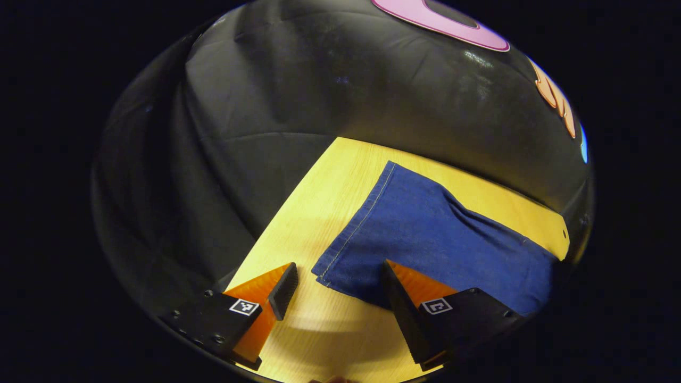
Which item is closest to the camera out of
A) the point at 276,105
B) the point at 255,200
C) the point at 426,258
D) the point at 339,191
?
the point at 426,258

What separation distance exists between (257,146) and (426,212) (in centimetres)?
39.4

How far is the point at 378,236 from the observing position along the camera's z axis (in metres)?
0.171

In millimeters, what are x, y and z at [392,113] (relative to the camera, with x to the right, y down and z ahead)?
(93, -165, 261)

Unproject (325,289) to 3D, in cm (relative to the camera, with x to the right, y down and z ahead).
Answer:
(-1.3, 9.3, 12.7)

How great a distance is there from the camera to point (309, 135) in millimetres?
348

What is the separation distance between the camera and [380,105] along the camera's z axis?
256mm

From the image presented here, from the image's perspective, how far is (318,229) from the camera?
17.3 centimetres

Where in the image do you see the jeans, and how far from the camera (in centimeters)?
(436, 239), 17.6 centimeters

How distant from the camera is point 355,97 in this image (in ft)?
0.852

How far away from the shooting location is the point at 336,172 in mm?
250

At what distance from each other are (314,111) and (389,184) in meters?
0.226

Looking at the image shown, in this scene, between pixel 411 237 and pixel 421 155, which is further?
pixel 421 155

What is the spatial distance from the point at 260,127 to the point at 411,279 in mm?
419

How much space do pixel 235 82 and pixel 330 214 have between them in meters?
0.400

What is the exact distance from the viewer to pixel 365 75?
216 mm

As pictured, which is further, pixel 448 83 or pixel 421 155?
pixel 421 155

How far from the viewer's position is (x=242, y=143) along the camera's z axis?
0.358 metres
